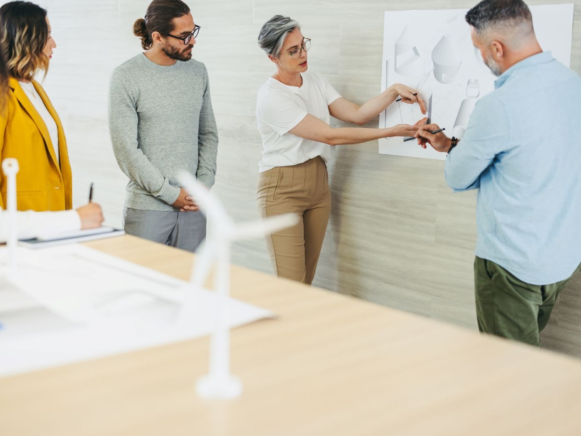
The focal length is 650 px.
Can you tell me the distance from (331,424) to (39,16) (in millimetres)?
2168

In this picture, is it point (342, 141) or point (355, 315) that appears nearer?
point (355, 315)

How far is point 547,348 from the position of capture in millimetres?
2881

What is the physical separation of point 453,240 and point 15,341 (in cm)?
234

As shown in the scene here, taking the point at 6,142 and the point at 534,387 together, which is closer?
the point at 534,387

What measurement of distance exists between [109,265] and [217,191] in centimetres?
258

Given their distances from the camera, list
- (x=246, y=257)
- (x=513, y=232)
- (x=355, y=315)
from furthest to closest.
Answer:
(x=246, y=257)
(x=513, y=232)
(x=355, y=315)

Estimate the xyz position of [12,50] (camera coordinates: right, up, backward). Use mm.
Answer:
(-1045, 630, -2464)

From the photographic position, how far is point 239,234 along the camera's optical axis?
2.91 feet

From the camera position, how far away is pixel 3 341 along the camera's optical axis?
1.13 meters

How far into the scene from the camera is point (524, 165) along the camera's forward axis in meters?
2.14

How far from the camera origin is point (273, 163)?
3262 millimetres

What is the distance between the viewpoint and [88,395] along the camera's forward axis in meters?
0.98

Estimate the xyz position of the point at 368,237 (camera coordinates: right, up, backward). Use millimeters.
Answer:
(412, -105, -3468)

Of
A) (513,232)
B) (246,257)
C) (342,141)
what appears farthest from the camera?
(246,257)

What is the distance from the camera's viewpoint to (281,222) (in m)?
0.95

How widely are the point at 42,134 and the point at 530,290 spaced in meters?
1.85

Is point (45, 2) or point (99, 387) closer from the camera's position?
point (99, 387)

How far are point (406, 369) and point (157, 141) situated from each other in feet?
7.04

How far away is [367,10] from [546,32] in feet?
3.06

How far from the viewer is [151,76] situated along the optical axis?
295cm

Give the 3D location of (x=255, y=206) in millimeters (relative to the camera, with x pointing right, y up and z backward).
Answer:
(-211, 67, -3964)

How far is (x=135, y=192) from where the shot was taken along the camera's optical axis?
120 inches
